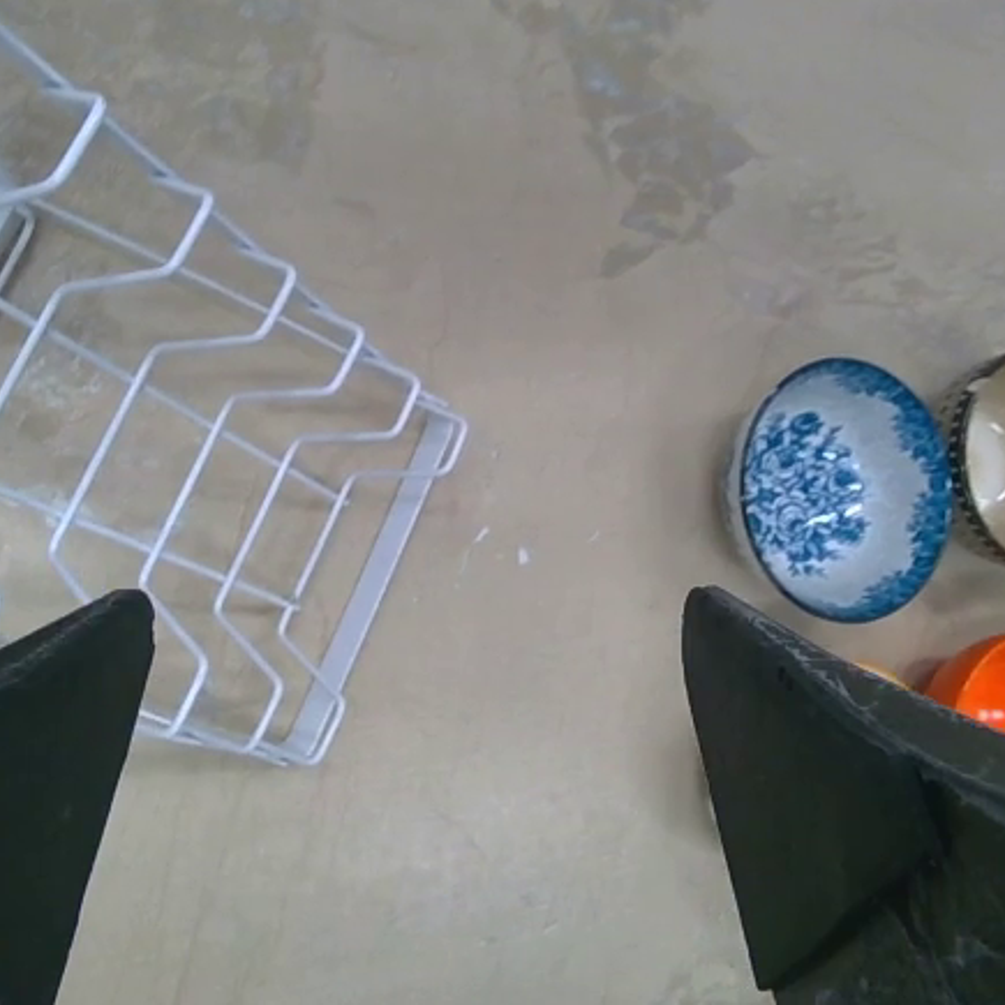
Guess how far the blue-and-white bowl is from the lens. I need it in centimetres. Tell me briefly. It's roughly 45.0cm from the lens.
Teleop here, how wide is the blue-and-white bowl so I can set the jaws? I need it in centimetres. Tell me briefly. Close to 10.9cm.
